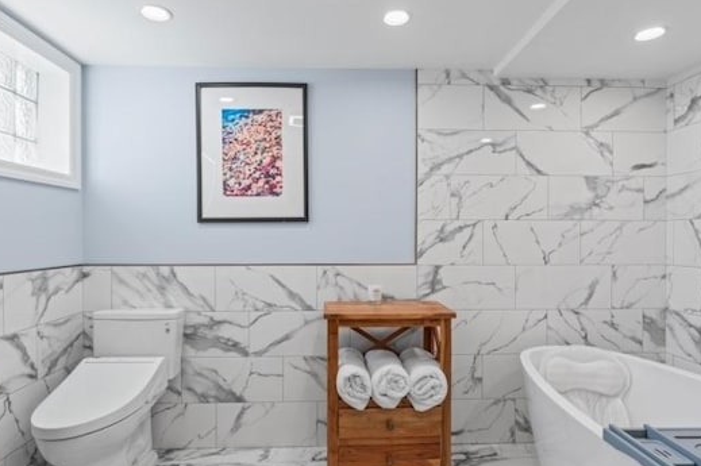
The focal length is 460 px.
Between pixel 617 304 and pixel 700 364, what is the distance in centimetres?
50

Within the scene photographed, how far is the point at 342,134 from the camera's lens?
2775 mm

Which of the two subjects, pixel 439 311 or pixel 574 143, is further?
pixel 574 143

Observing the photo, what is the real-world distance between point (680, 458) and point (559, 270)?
1.60m

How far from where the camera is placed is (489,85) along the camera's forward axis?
2812 mm

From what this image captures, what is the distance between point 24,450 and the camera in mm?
2173

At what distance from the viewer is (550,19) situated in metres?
2.10

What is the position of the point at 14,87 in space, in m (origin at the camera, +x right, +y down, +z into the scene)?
(-1.72, -0.74, 2.39)

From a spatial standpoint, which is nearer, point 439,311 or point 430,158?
point 439,311

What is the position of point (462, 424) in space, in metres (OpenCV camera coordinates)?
(0.67, 1.15, 2.74)

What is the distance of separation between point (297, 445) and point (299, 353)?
21.5 inches

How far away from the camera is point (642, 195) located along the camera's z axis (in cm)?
282

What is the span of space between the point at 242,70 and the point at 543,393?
2.34 m

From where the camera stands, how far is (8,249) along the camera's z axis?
2.09m

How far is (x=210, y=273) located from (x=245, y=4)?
1442 mm

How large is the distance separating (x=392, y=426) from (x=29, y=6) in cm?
252

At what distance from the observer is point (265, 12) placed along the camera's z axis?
210 cm

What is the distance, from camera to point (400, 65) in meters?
2.73

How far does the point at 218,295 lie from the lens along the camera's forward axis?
8.88 feet

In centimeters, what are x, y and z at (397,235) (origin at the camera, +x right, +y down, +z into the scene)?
(28, 2, 278)

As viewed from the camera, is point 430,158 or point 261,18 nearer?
point 261,18
